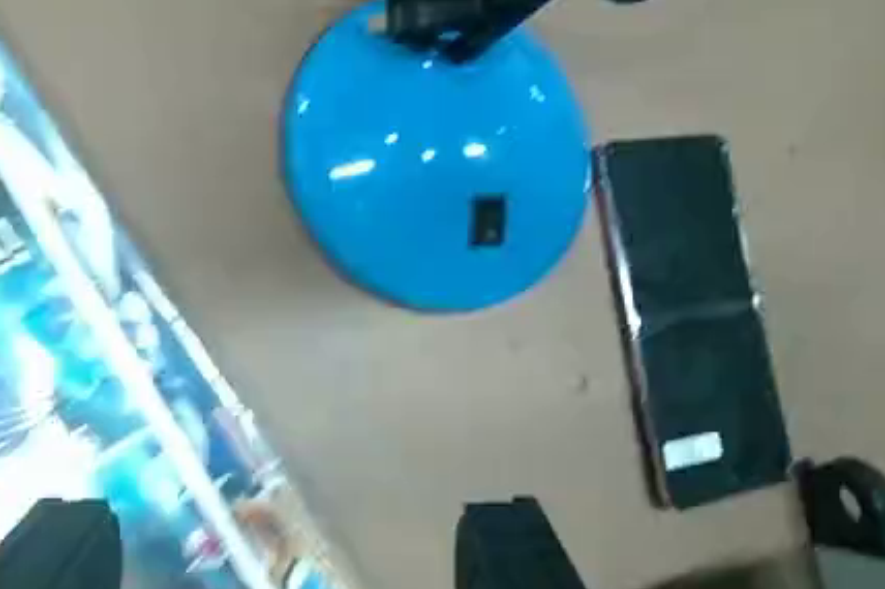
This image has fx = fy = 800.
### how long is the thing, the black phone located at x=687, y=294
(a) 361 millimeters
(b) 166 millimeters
(b) 166 millimeters

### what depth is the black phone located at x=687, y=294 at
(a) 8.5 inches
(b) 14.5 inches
(b) 14.5 inches

